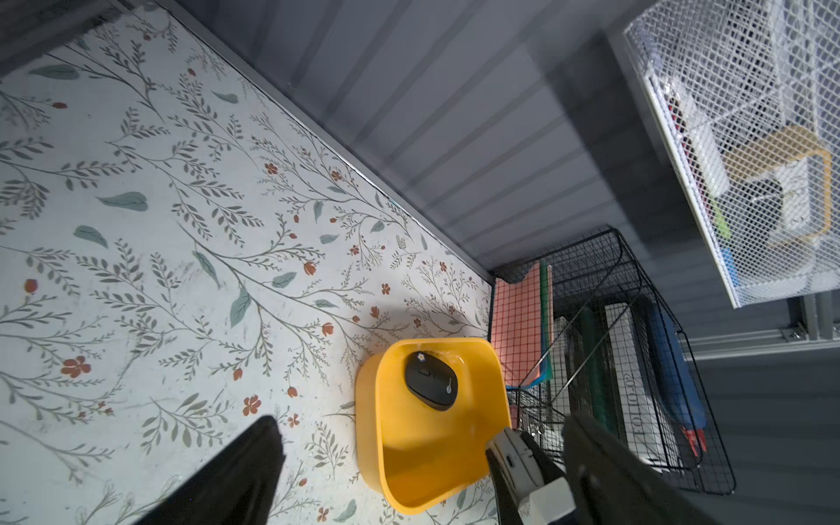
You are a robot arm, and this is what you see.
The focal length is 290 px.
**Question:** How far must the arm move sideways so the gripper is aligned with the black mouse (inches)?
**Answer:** right by 0.6

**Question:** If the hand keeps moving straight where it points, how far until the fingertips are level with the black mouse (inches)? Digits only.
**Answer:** 9.4

